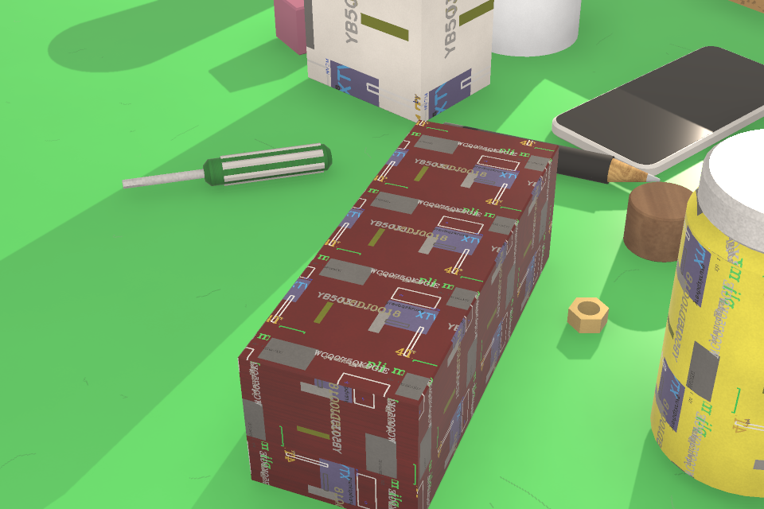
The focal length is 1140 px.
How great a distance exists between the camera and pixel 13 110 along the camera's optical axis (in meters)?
0.70

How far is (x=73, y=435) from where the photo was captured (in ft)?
1.55

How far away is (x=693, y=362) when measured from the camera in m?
0.42

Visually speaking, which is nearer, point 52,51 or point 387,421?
point 387,421

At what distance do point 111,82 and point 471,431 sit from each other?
0.38m

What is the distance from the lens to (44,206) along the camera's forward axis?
2.007 feet

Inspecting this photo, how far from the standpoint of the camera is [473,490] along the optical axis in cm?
44.5

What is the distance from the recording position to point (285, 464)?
0.44 meters

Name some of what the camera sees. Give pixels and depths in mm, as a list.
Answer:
- nut (587,315): 518 mm
- box (399,321): 426 mm

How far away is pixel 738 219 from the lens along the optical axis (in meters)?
0.38

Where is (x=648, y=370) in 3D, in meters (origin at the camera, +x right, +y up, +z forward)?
(0.117, -0.051, 0.500)

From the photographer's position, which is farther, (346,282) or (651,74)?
(651,74)

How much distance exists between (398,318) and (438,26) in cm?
27.4

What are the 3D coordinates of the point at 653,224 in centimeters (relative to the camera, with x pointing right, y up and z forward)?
(13.2, 1.4, 55.2)

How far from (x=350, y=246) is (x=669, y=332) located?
0.13m

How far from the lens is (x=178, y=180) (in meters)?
0.62

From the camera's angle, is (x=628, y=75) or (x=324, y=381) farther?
(x=628, y=75)

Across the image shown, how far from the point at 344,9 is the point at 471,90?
93mm
